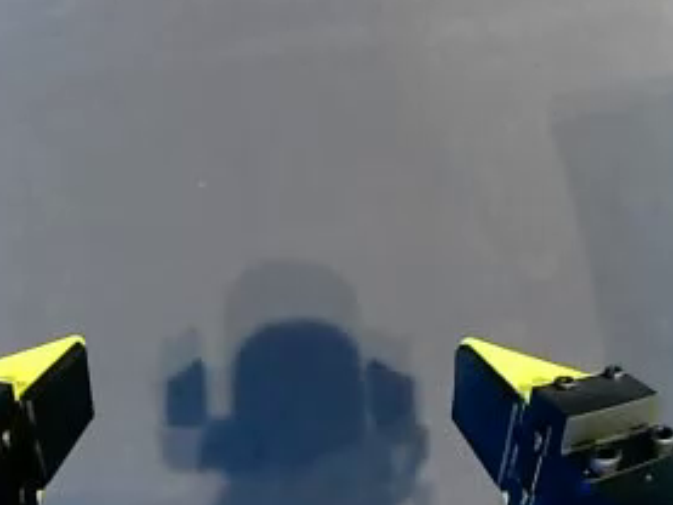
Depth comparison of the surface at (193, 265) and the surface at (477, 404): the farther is the surface at (193, 265).
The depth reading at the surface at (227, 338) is 10.3 inches.
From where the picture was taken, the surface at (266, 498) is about 10.0 inches away.
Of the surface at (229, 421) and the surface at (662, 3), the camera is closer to the surface at (229, 421).
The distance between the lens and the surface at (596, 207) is 11.2 inches.
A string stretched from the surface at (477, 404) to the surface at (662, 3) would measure 14.6 inches.
